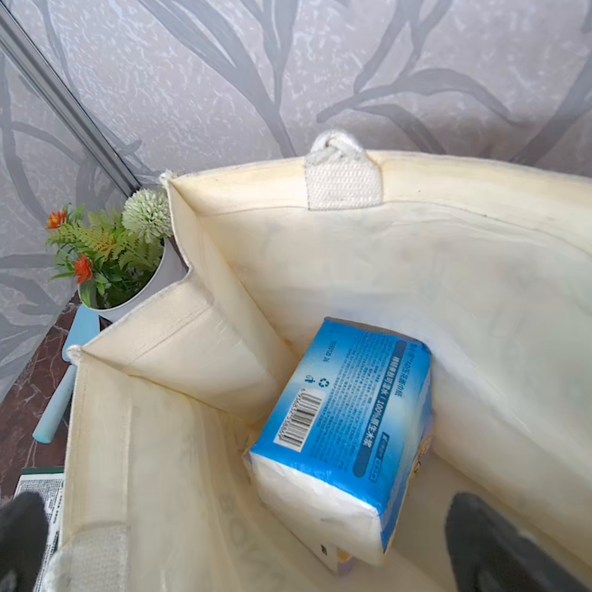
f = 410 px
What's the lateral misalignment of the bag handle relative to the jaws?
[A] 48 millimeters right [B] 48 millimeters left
A

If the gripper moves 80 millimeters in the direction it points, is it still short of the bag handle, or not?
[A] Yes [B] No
A

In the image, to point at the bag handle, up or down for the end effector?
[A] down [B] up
B

